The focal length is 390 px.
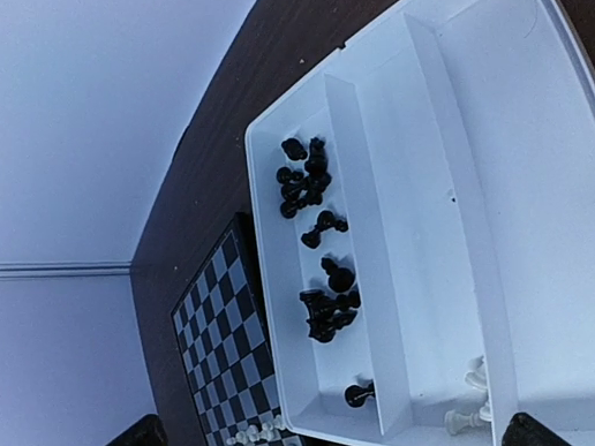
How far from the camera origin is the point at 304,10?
358 mm

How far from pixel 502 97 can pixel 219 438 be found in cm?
50.1

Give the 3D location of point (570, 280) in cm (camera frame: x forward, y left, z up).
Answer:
(16.0, -13.5, -2.8)

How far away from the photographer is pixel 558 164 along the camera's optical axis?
0.166 m

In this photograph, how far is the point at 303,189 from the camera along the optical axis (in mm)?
331

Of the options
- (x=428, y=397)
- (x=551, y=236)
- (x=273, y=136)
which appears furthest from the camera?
(x=273, y=136)

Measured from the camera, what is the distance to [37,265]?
32.99 inches

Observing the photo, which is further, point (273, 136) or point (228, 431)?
point (228, 431)

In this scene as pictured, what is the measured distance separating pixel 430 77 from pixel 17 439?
97.2cm

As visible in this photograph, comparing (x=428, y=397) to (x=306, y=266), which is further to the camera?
(x=306, y=266)

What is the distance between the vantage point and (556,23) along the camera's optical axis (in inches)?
5.24

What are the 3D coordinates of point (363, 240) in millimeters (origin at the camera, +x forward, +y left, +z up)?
(252, -43, -11)

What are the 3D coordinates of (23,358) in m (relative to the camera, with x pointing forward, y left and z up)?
(0.721, 0.644, -0.305)

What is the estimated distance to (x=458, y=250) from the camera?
0.710 feet

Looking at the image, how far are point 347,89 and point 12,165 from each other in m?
0.610

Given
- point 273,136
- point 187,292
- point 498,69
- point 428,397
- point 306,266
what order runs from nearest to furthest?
point 498,69, point 428,397, point 306,266, point 273,136, point 187,292

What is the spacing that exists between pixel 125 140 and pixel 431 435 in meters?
0.623

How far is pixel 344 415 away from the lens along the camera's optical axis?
287 mm

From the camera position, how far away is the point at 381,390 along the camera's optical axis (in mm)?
226

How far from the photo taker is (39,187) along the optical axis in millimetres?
633

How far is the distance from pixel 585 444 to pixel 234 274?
0.357 m

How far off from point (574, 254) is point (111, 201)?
0.782 meters

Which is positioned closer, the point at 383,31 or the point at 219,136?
the point at 383,31
